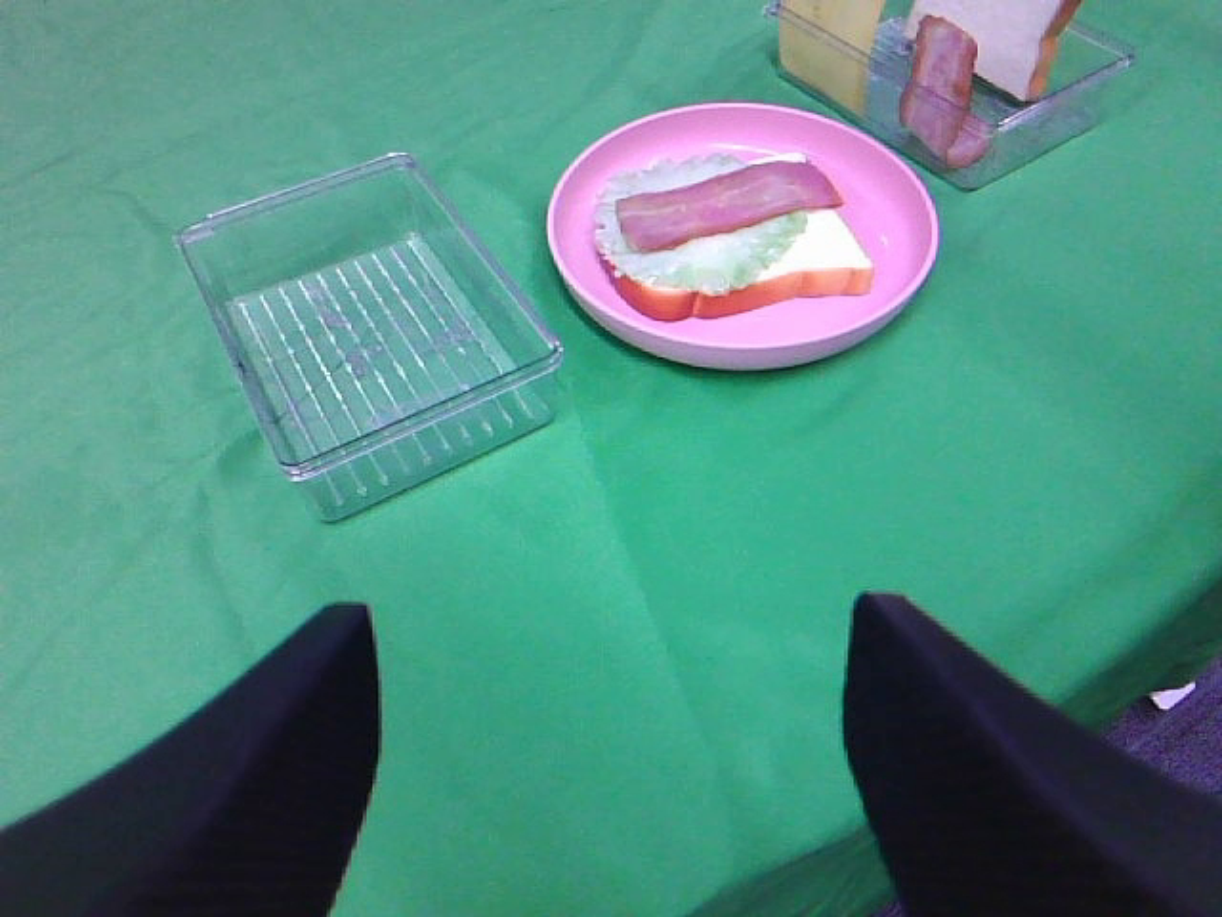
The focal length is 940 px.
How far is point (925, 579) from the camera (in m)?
0.40
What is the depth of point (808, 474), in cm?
43.8
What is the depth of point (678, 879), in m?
0.33
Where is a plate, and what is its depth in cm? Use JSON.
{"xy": [888, 211], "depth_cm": 53.5}
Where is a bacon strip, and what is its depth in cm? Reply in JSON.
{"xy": [739, 199], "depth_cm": 52.1}
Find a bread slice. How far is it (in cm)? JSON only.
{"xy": [1016, 33], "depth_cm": 60.7}
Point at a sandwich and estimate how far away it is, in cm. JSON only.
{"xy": [701, 237], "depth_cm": 50.8}
